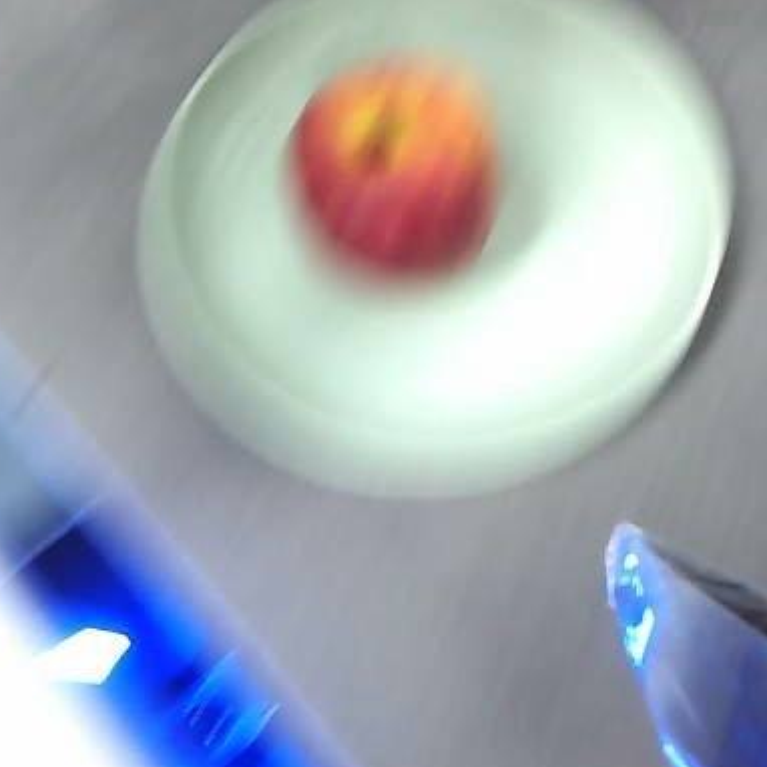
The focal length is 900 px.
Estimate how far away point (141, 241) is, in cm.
35.3
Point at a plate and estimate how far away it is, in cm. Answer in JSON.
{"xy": [464, 380], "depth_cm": 32.1}
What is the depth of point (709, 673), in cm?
8.6
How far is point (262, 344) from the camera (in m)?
0.337
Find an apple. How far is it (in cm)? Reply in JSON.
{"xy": [394, 147], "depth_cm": 29.1}
